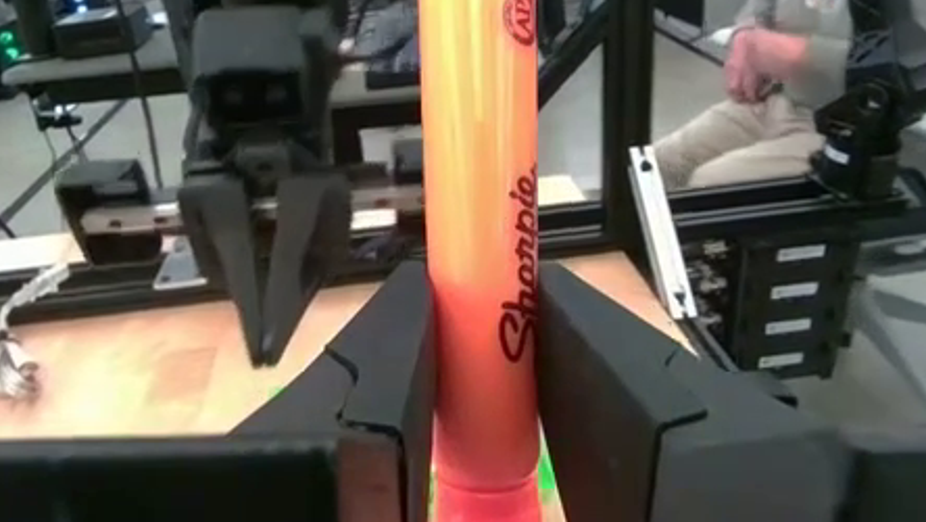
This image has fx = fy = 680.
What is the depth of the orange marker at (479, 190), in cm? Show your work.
Actual size ≈ 1.5 cm
Edges: (426, 191), (535, 189)
Size in the image = sqrt((535 - 426)^2 + (191 - 189)^2) = 109 px
Distance from the camera = focal length * actual size / size in the image = 680 * 1.5 / 109 = 9.4 cm
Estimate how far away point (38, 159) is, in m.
3.448
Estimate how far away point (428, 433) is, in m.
0.081
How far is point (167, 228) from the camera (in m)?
0.315
